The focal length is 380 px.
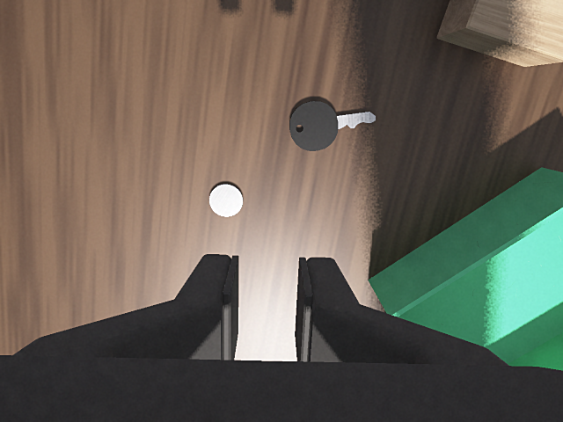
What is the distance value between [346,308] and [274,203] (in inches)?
5.83

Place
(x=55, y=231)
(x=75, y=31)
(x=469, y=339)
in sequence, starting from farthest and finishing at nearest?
1. (x=469, y=339)
2. (x=55, y=231)
3. (x=75, y=31)

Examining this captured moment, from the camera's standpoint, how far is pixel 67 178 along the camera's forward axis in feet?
0.685

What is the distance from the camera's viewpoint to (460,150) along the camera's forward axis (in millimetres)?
214

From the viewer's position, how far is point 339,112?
205mm

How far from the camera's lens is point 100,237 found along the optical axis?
219 millimetres

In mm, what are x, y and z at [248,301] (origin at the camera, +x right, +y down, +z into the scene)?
(-20, 56, 235)

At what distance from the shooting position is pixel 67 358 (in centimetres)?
3.2

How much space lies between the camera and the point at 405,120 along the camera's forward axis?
208 mm

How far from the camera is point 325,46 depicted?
0.195 m

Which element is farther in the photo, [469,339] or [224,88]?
[469,339]

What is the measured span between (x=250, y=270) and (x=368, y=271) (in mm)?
72

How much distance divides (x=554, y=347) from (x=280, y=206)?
199mm

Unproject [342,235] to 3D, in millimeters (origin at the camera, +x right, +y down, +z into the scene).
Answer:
(36, 14, 225)

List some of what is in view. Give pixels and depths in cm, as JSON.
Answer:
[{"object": "key", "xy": [321, 125], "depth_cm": 20.3}, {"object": "tray", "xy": [500, 288], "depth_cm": 23.6}, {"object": "block", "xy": [507, 29], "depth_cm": 16.7}, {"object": "coin", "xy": [226, 200], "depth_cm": 21.4}]

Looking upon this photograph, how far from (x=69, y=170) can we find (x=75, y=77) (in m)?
0.049

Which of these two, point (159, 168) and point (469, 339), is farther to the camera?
point (469, 339)

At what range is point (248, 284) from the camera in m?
0.232
